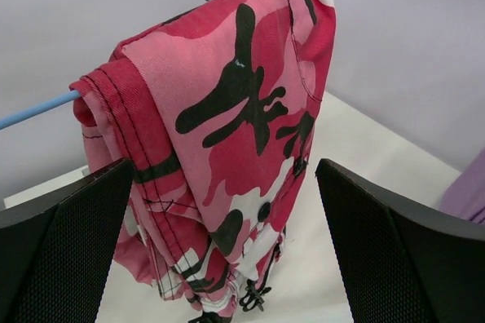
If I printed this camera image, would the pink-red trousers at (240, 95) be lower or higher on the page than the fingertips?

Higher.

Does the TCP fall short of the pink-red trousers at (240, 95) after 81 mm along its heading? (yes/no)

No.

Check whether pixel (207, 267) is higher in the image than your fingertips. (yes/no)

No.

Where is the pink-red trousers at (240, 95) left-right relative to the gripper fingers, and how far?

Right 9 mm.

